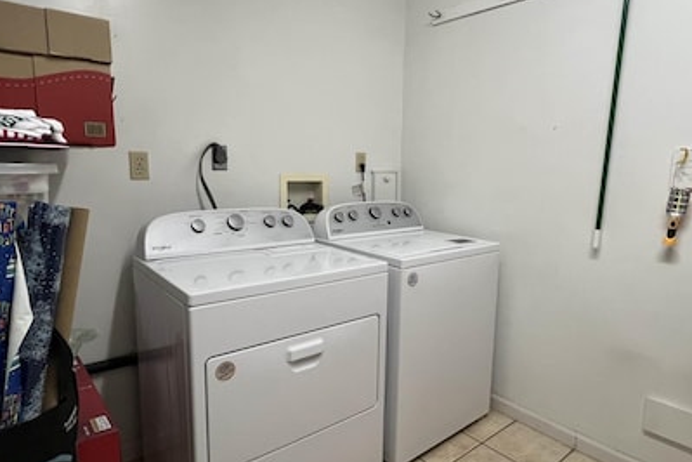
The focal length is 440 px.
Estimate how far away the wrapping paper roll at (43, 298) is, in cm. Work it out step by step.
Opposite edges: (52, 203), (20, 420)
Real size ≈ 37.1 cm
Size in the image = √((52 − 20)² + (420 − 203)²) = 219 px
Depth = focal length × real size / size in the image = 440 × 37.1 / 219 = 74.5 cm
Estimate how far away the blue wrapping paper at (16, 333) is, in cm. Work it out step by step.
Opposite edges: (17, 241), (2, 421)
Real size ≈ 26.5 cm
Size in the image = √((17 − 2)² + (421 − 241)²) = 181 px
Depth = focal length × real size / size in the image = 440 × 26.5 / 181 = 64.4 cm
